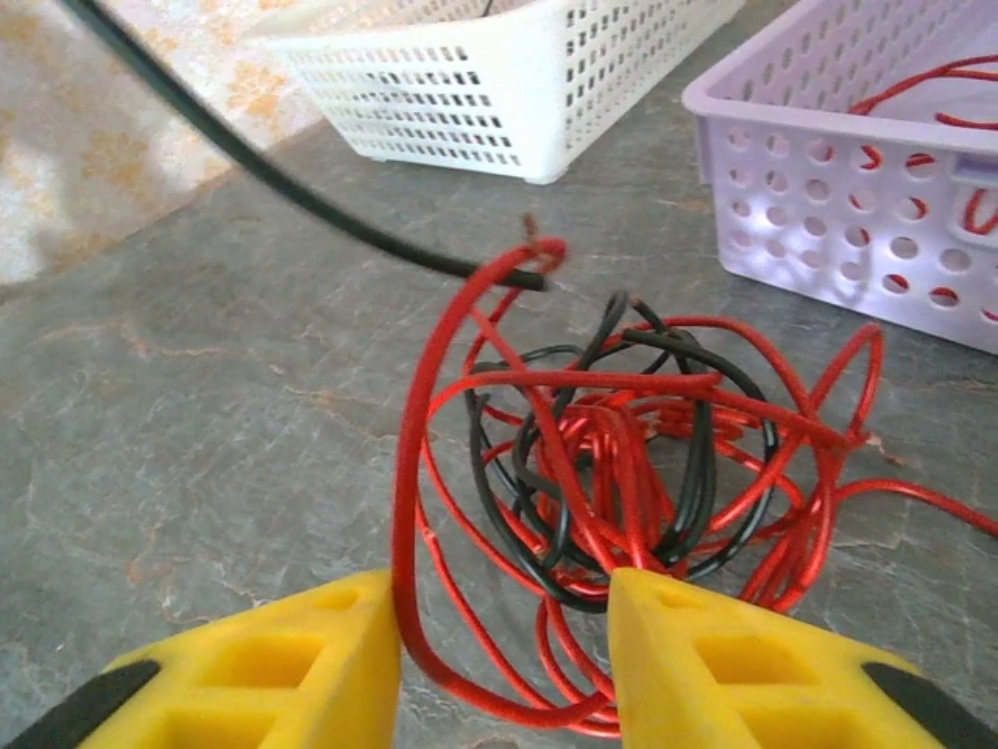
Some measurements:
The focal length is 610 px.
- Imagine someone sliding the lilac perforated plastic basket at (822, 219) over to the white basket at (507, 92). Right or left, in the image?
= left
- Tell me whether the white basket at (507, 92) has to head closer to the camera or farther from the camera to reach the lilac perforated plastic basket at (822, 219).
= closer
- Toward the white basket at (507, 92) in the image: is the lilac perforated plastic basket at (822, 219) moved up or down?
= up
